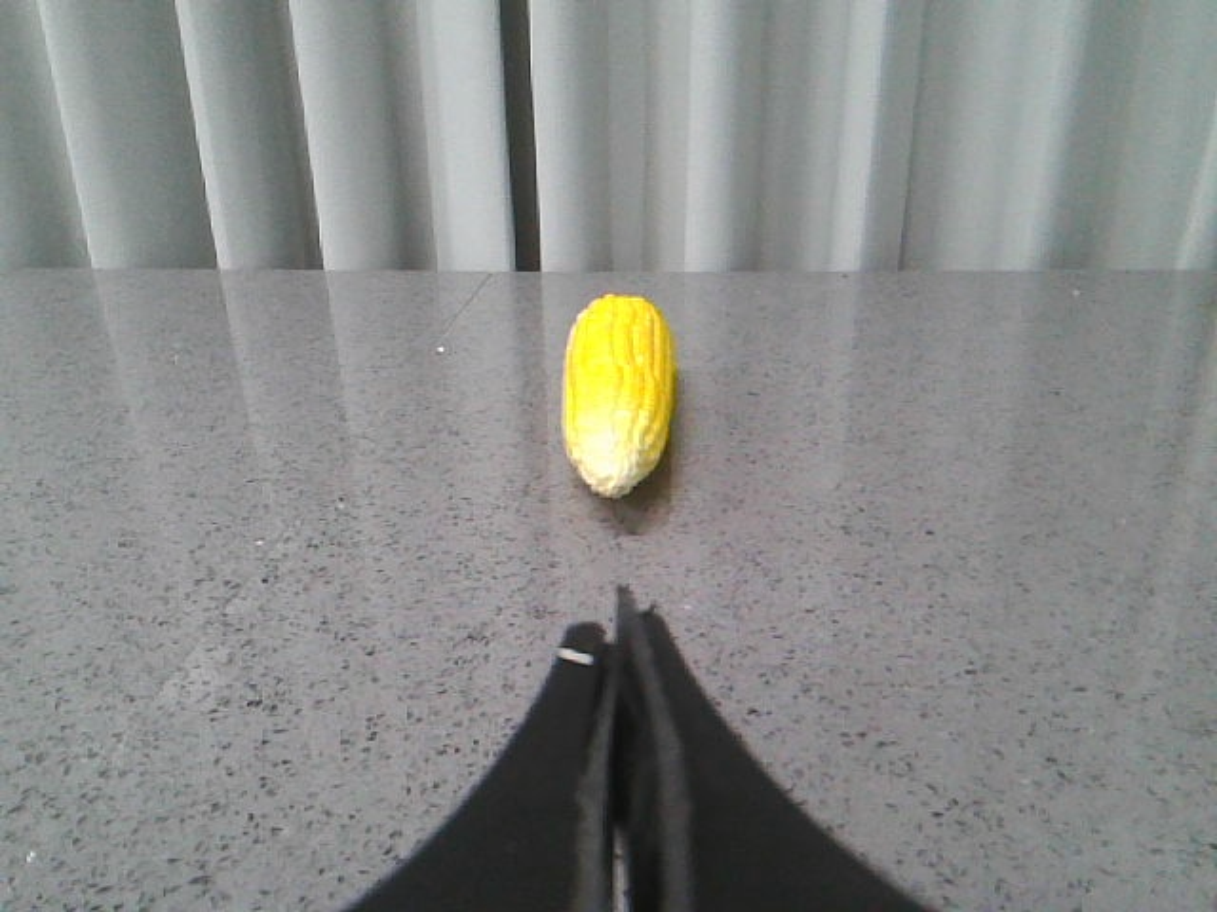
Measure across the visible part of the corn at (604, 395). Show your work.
Actual size ≈ 4.7 cm
Endpoints: (564, 394), (676, 399)
Size in pixels = √((676 - 564)² + (399 - 394)²) = 112 px
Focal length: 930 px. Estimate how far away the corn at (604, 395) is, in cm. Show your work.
Depth = focal length · actual size / size in pixels = 930 · 4.7 / 112 = 39.0 cm
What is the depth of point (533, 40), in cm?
65.7
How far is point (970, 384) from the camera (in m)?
0.480
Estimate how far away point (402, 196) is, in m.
0.752
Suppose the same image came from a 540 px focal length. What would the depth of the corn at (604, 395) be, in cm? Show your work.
Depth = focal length · actual size / size in pixels = 540 · 4.7 / 112 = 22.7 cm
